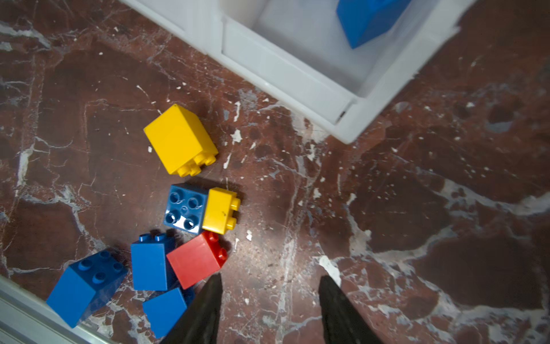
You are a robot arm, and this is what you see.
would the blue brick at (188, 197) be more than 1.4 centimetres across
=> Yes
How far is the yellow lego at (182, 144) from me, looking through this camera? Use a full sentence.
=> The distance from the camera to the yellow lego at (182, 144) is 14.3 centimetres.
